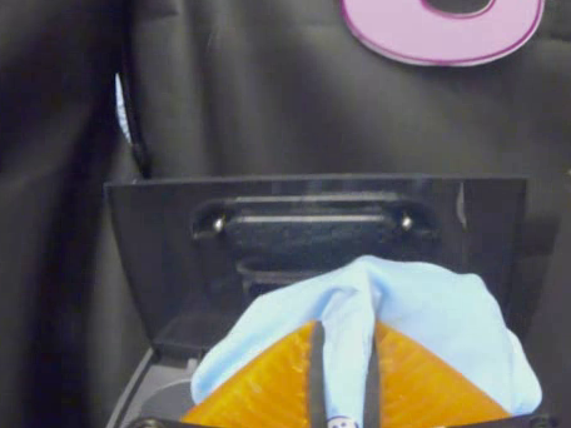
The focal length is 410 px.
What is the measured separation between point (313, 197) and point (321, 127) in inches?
8.68

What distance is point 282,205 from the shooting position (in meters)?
0.303

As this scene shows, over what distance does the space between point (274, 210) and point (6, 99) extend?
276 mm

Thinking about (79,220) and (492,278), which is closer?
(492,278)

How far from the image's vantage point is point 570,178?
0.870 ft

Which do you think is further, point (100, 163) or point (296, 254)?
point (100, 163)

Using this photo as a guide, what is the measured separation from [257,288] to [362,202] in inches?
4.89

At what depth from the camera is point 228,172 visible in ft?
1.757

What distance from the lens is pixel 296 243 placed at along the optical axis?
0.313m

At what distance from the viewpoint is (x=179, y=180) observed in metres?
0.309

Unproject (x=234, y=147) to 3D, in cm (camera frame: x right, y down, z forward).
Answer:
(-6.7, -9.7, 52.0)

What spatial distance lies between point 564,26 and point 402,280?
46.0 centimetres

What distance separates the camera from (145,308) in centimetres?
37.2

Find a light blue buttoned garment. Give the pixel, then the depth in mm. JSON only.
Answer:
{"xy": [417, 318], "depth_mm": 139}

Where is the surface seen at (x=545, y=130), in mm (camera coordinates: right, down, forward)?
(330, -115, 438)

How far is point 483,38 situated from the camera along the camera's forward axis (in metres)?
0.397

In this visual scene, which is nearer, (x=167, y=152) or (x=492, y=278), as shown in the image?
(x=492, y=278)

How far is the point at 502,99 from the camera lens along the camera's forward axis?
430 millimetres
